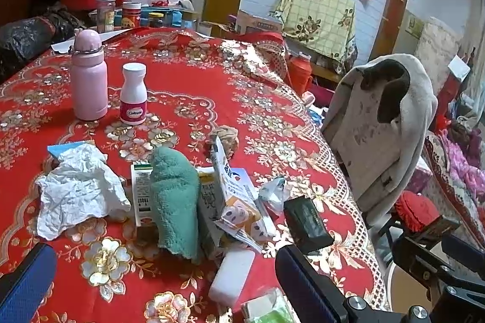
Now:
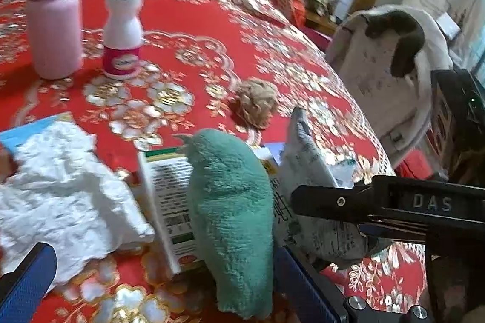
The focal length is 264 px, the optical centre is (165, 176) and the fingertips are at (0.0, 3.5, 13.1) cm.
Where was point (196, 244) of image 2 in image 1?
[151, 212]
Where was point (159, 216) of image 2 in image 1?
[135, 198]
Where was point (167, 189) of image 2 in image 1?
[143, 184]
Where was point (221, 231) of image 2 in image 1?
[160, 197]
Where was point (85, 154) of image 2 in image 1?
[99, 160]
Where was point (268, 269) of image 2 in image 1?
[190, 225]
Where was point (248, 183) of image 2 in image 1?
[178, 173]
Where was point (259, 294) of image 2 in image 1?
[183, 238]
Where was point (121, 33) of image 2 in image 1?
[132, 93]
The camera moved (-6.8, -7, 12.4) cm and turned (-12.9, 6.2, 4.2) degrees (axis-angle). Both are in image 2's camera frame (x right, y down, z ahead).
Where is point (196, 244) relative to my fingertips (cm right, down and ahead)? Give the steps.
In image 1: (151, 212)
Lens distortion: small
Without the rotation = (151, 212) rotated by (12.9, -6.2, -4.2) degrees = (123, 154)
Disparity in y = 154 - 244 = -90 px
Pixels from centre = 154 - 176 = -22 px
Depth = (focal length * move down - pixels from centre * move ahead) / disparity = (264 * (-7) - (-22) * 12.4) / (-90) = (-1848 - (-272.8)) / (-90) = -1575.2 / (-90) = 17.5 cm
Right of the camera: about 2.1 cm
Down from the camera: about 4.7 cm
Offset = (right, down, depth) - fingertips = (2.1, 4.7, 17.5) - (0.0, 3.5, 13.1) = (2.1, 1.2, 4.4) cm
Between the fingers? no
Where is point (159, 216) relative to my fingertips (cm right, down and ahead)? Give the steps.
In image 1: (135, 198)
Lens distortion: small
Without the rotation = (135, 198) rotated by (12.9, -6.2, -4.2) degrees = (105, 141)
Disparity in y = 141 - 216 = -75 px
Pixels from centre = 141 - 176 = -35 px
Depth = (focal length * move down - pixels from centre * move ahead) / disparity = (264 * (-7) - (-35) * 12.4) / (-75) = (-1848 - (-434)) / (-75) = -1414 / (-75) = 18.9 cm
Right of the camera = (x - centre x) * depth / focal length = (159 - 165) * 18.9 / 264 = -0.4 cm
Down from the camera = (y - centre y) * depth / focal length = (216 - 176) * 18.9 / 264 = 2.9 cm
Offset = (right, down, depth) - fingertips = (-0.4, 2.9, 18.9) - (0.0, 3.5, 13.1) = (-0.4, -0.6, 5.8) cm
Between the fingers? no
